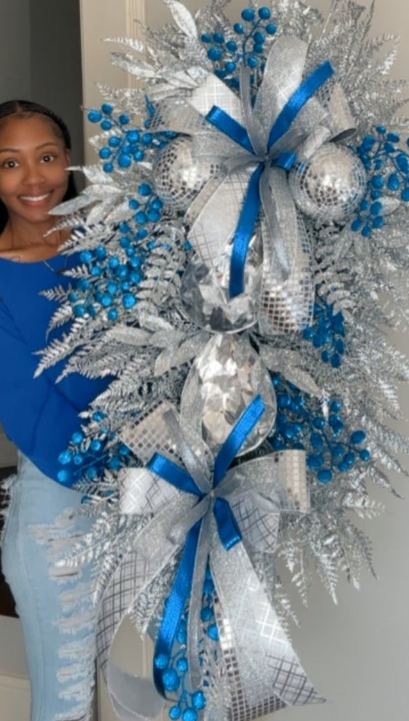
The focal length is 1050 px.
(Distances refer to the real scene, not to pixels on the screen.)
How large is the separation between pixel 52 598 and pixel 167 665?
41 cm

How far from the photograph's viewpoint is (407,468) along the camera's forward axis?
2.16m

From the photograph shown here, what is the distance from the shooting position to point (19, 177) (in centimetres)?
182

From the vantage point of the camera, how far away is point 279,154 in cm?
142

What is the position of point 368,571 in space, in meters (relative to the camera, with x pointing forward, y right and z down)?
(2.27, 0.35, 0.44)

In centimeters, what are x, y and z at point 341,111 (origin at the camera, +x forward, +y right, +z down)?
(139, 19, -34)

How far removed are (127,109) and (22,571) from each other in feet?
2.54

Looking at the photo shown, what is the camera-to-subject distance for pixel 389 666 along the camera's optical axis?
2.26m

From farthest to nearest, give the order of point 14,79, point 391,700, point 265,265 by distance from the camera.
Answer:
point 14,79, point 391,700, point 265,265

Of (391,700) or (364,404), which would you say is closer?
(364,404)

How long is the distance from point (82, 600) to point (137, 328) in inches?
20.2

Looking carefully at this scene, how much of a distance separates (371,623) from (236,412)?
1.01 m

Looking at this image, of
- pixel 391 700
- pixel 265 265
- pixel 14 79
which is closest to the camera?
pixel 265 265

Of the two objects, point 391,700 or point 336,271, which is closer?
point 336,271

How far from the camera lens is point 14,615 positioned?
2.59m

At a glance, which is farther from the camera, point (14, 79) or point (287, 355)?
point (14, 79)

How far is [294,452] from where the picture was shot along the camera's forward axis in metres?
1.42

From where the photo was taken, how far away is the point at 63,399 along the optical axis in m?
1.73

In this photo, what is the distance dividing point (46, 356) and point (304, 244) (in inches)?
16.1

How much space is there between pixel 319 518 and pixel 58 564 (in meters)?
0.38

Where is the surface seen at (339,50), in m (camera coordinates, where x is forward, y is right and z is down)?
(1.53, 0.20, -0.47)

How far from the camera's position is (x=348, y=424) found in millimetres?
1555

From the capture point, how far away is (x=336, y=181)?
135cm
